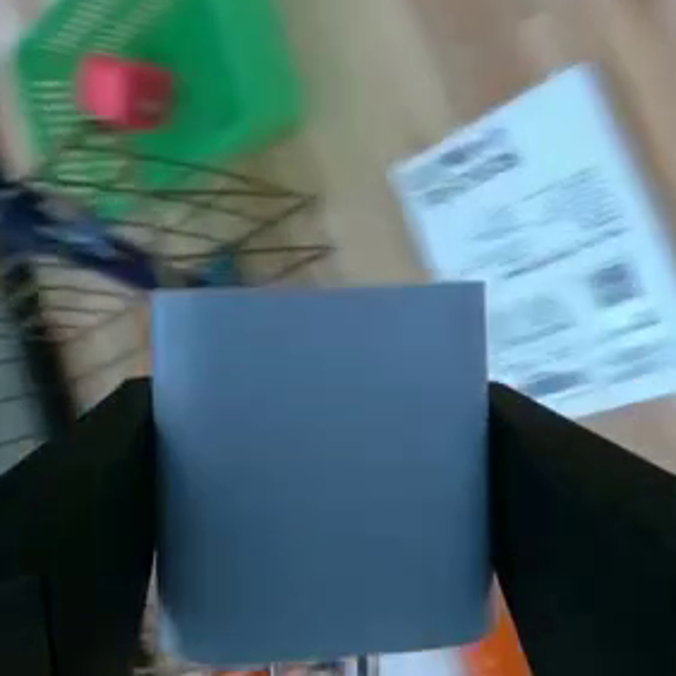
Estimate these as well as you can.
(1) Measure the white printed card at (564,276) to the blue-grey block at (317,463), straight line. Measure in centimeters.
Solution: about 22.0 cm
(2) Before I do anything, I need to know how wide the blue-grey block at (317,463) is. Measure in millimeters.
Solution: about 39 mm
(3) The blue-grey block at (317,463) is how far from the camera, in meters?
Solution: about 0.090 m
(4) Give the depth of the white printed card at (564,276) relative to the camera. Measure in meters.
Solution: about 0.282 m
